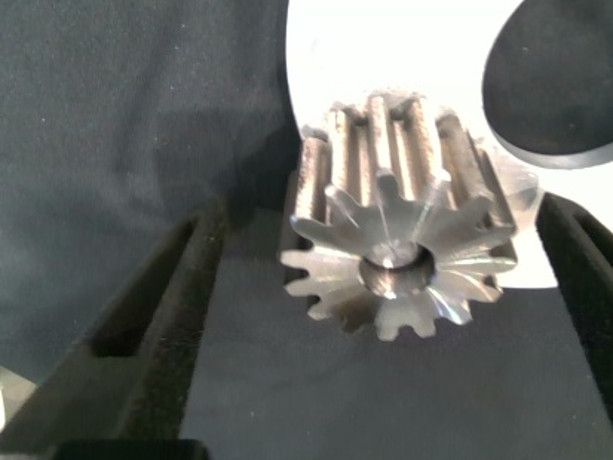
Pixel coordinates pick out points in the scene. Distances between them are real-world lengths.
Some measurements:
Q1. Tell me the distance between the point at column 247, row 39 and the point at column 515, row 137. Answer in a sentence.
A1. I get 0.07 metres.

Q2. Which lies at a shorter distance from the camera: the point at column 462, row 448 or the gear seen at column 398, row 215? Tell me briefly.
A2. The gear seen at column 398, row 215, it seems.

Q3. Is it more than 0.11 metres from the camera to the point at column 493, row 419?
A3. yes

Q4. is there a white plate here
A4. yes

